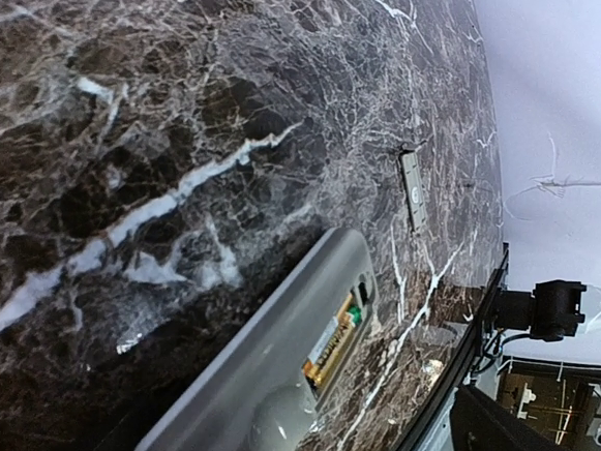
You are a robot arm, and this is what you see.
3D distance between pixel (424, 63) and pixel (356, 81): 0.128 m
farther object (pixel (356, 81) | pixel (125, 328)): pixel (356, 81)
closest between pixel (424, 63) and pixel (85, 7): pixel (85, 7)
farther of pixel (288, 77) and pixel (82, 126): pixel (288, 77)
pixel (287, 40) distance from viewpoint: 0.139 m
